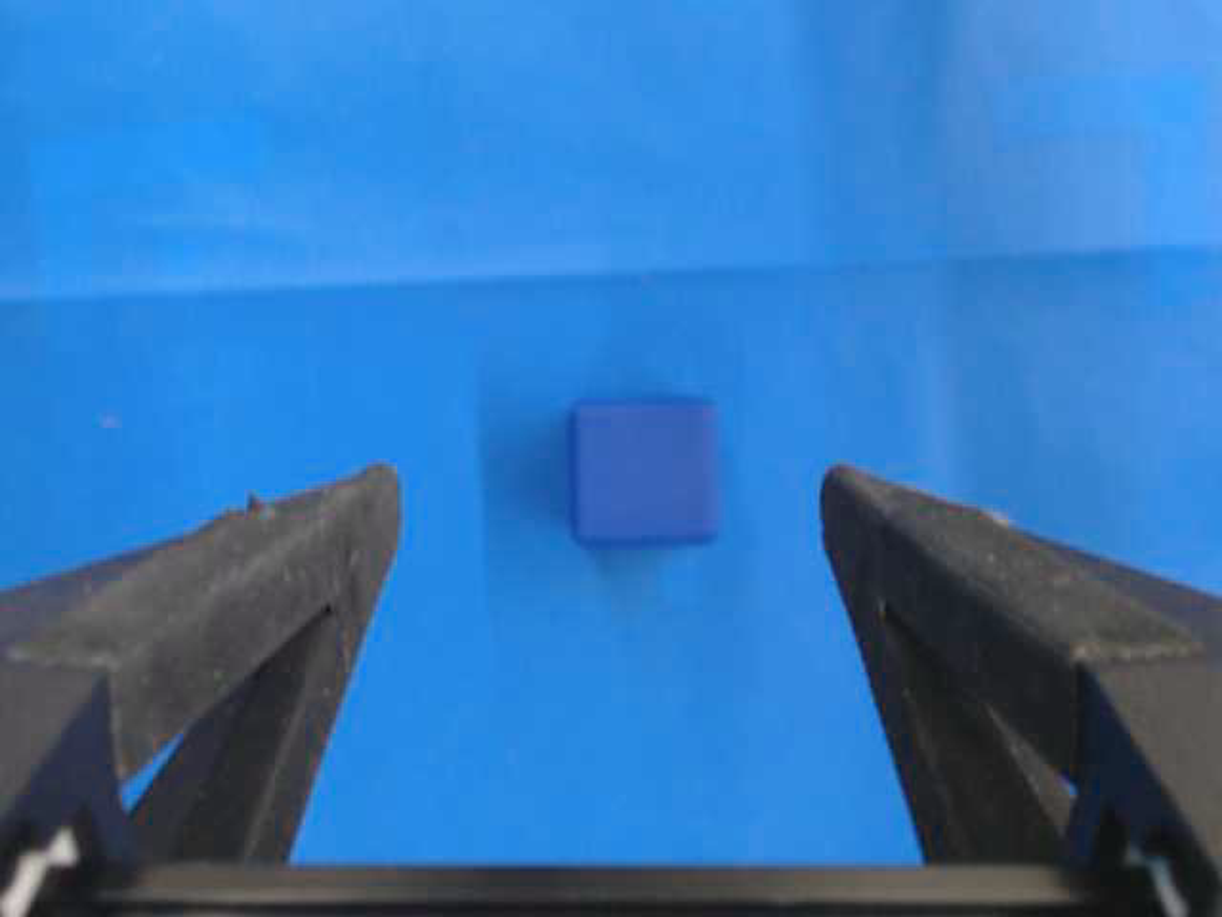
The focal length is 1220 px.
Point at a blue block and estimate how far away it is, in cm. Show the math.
Position in the image: (644, 472)
Edges: (569, 471), (716, 471)
Apparent span = 716 − 569 = 147 px
Real span ≈ 4.1 cm
Depth = focal length × real span ÷ apparent span = 1220 × 4.1 ÷ 147 = 34.0 cm
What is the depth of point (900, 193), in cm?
37.4
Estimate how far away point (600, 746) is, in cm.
37.6
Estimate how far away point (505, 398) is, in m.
0.375
